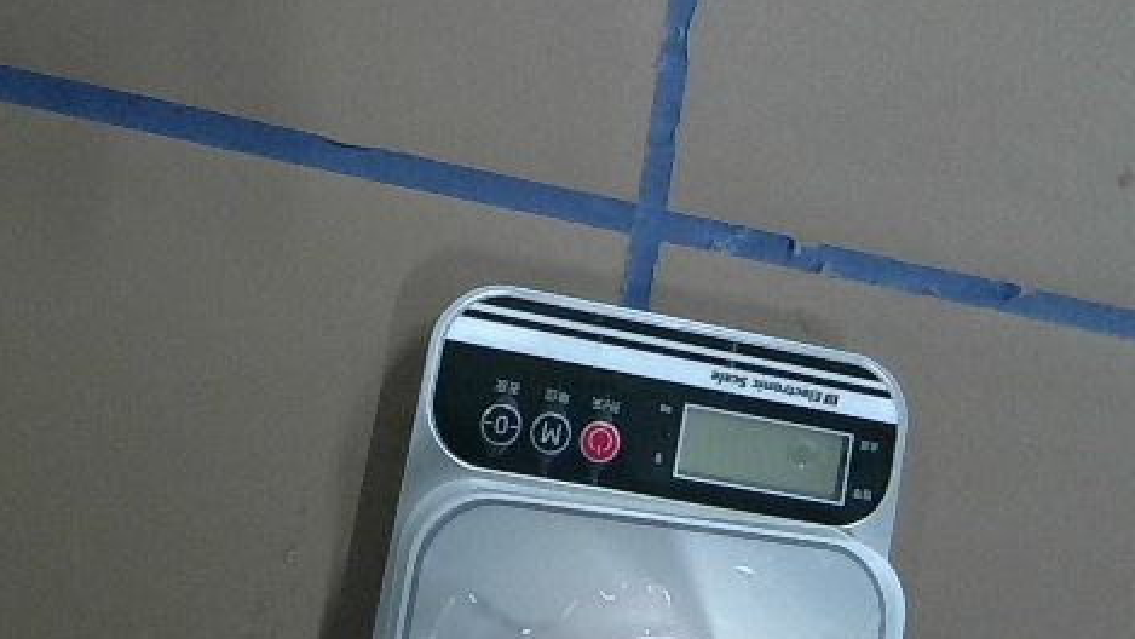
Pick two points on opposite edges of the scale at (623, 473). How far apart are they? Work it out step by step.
Physical size ≈ 14.7 cm
Edge pixels: (392, 536), (902, 629)
Size in pixels = sqrt((902 - 392)^2 + (629 - 536)^2) = 518 px
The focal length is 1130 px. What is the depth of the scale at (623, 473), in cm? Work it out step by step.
Depth = focal length * physical size / size in pixels = 1130 * 14.7 / 518 = 32.1 cm
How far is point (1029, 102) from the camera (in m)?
0.38
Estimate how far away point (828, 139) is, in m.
0.37
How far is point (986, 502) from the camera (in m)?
0.37
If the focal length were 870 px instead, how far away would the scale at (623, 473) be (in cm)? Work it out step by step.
Depth = focal length * physical size / size in pixels = 870 * 14.7 / 518 = 24.7 cm
